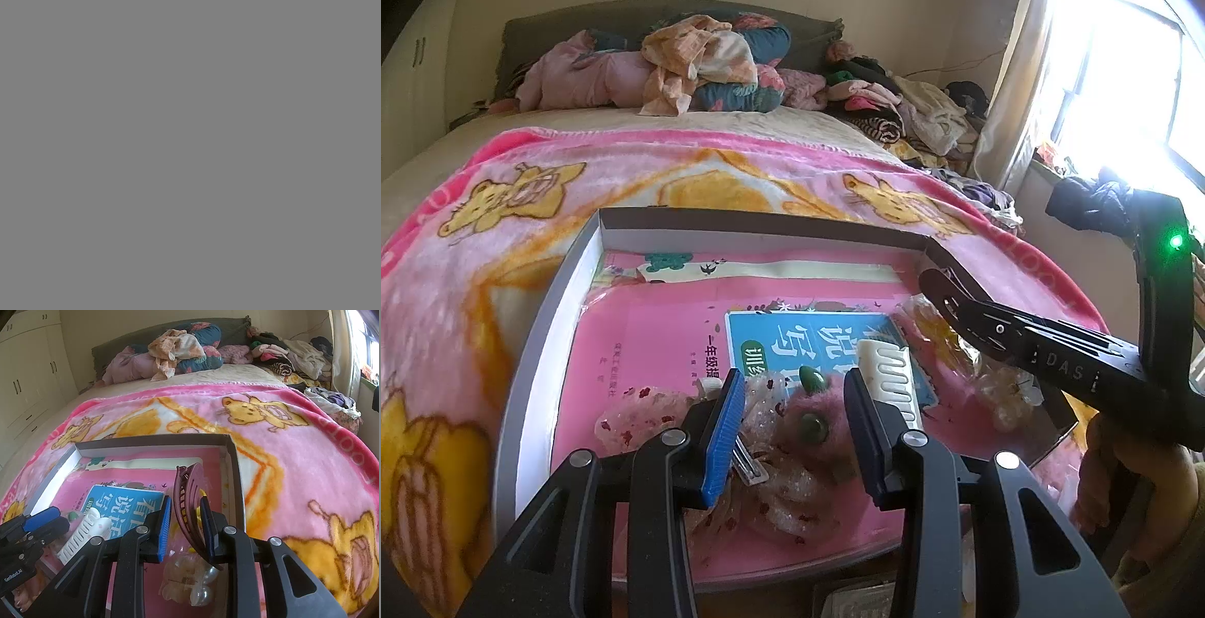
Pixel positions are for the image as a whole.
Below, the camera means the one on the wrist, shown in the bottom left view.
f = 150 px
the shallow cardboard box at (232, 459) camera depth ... 17 centimetres
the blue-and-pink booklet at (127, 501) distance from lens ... 18 centimetres
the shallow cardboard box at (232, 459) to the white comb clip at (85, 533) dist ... 18 centimetres
